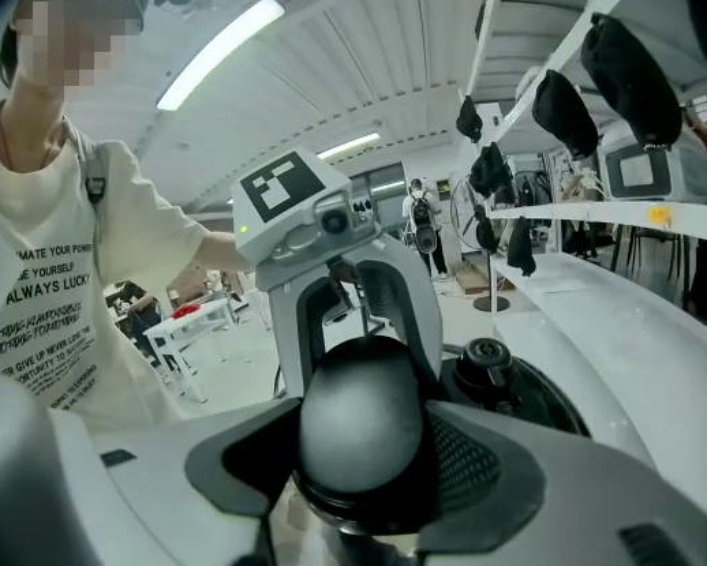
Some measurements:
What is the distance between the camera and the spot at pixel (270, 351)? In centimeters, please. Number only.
238
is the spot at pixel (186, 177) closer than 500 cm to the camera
yes
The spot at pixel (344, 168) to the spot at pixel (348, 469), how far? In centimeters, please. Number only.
536
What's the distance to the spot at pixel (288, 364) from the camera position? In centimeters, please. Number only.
12
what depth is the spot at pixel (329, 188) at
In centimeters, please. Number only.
14
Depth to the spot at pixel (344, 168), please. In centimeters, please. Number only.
463
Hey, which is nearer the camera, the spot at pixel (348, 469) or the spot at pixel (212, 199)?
spot at pixel (348, 469)
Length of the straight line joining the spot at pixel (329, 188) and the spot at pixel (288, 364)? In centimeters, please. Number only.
12
